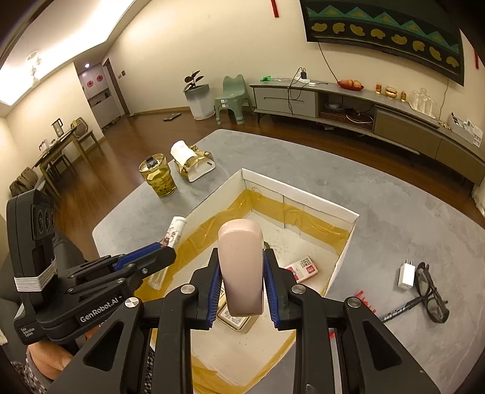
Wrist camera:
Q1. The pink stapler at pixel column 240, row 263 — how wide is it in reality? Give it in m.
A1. 0.023 metres

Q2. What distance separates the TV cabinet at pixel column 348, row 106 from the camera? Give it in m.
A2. 1.330 metres

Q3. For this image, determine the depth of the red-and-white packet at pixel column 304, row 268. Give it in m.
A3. 0.297 metres

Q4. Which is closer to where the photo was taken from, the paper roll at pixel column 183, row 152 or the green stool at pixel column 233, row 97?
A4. the paper roll

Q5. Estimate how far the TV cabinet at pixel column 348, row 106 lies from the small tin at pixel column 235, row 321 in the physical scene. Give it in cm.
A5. 182.7 centimetres

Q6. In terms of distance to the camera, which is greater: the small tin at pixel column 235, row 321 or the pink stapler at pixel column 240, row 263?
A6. the small tin

